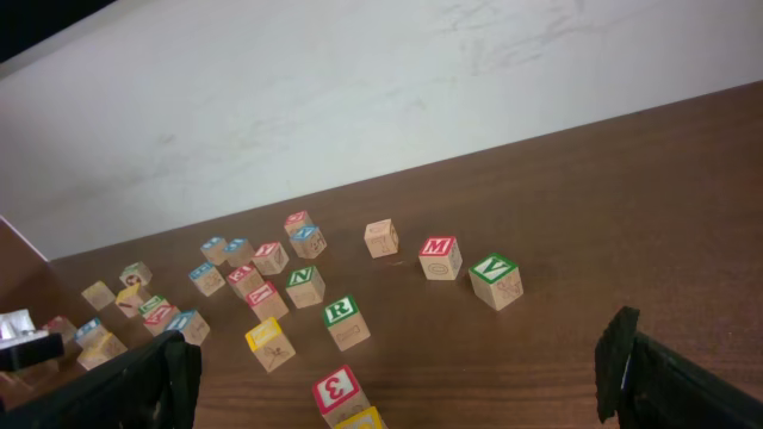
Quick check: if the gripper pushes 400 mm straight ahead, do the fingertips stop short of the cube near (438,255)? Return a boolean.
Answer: False
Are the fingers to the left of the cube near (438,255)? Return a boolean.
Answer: True
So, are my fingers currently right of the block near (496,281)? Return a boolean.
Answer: False
